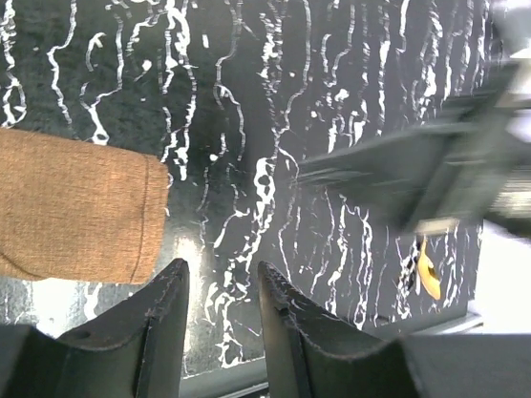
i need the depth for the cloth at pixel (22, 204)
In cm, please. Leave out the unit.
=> 21.3
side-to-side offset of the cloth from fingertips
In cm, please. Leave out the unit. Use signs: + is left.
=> 11.8
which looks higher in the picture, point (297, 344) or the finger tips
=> the finger tips
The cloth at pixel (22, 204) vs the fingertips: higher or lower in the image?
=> higher
